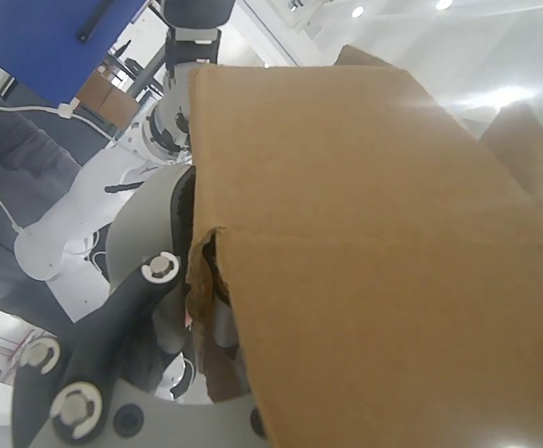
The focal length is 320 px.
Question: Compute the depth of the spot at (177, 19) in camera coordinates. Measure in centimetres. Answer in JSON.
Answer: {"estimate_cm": 23.7}

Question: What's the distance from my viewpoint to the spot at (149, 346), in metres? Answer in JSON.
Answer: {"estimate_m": 0.080}

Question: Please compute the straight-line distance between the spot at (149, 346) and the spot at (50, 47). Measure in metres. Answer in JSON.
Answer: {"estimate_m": 0.664}

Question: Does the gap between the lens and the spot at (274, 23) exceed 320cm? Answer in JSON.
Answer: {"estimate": true}

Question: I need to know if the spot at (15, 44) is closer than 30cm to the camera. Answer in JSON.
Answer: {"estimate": false}

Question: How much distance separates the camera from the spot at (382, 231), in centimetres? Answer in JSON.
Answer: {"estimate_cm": 8.5}

